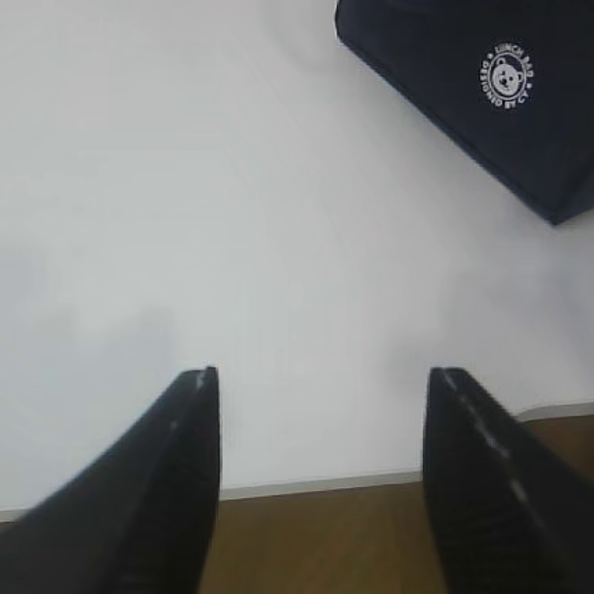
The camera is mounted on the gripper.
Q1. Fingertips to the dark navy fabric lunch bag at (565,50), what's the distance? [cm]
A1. 24.5

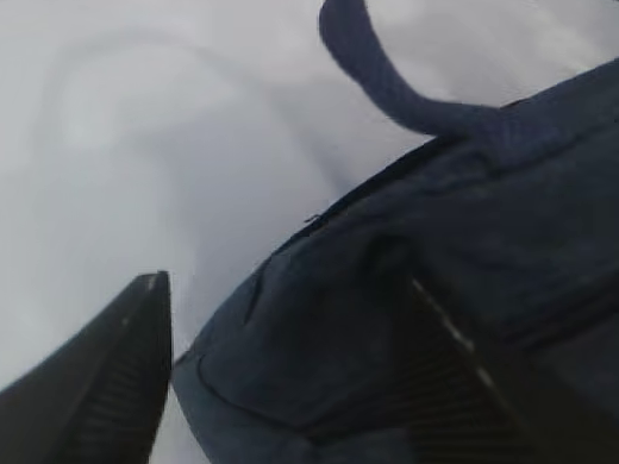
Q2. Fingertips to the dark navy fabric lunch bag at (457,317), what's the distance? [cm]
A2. 3.7

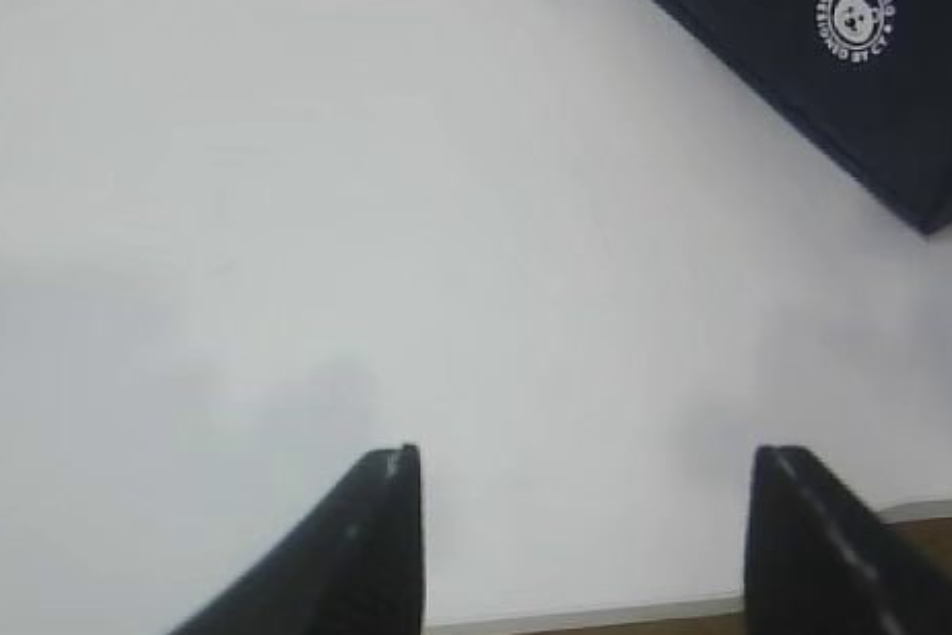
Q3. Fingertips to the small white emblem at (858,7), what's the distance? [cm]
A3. 26.1

